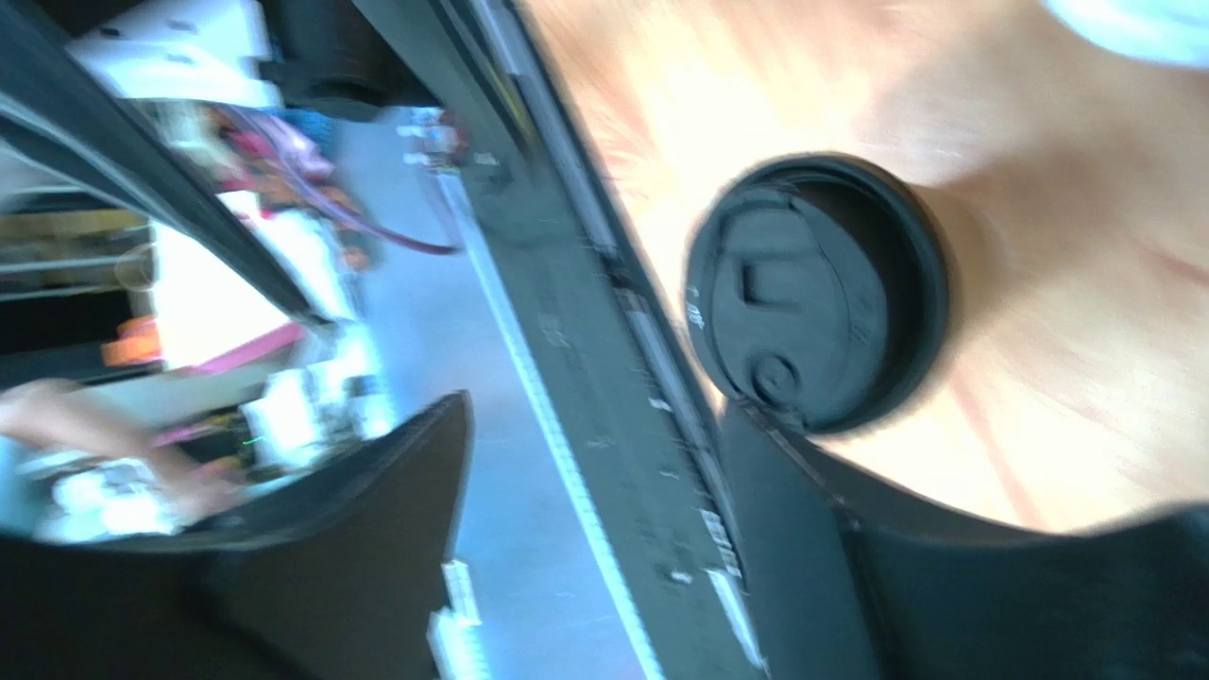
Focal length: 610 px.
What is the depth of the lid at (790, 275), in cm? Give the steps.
True span ≈ 7.7 cm
Edge pixels: (701, 230), (938, 349)
Span in the image = sqrt((938 - 701)^2 + (349 - 230)^2) = 265 px
Distance from the camera = focal length * true span / span in the image = 610 * 7.7 / 265 = 17.7 cm
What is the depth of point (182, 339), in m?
1.24
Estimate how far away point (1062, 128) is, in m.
0.20
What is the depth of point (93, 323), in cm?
368.8
